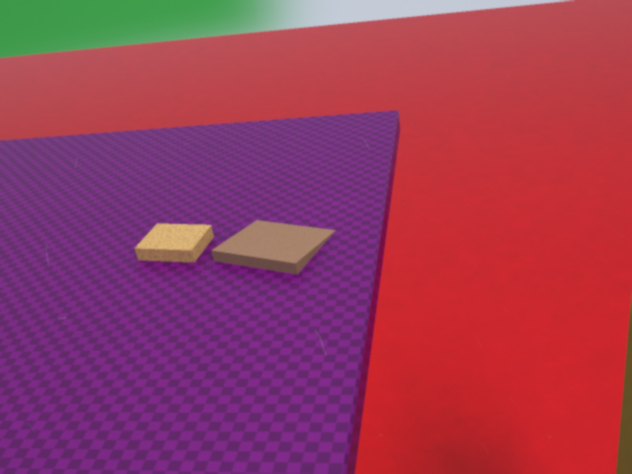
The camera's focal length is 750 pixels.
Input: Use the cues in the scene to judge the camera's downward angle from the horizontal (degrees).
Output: 30
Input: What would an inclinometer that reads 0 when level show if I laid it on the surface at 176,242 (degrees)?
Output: 0
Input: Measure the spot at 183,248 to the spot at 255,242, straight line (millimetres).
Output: 68
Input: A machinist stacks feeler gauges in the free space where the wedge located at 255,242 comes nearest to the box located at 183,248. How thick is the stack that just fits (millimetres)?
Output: 18
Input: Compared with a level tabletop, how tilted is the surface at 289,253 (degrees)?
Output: 8
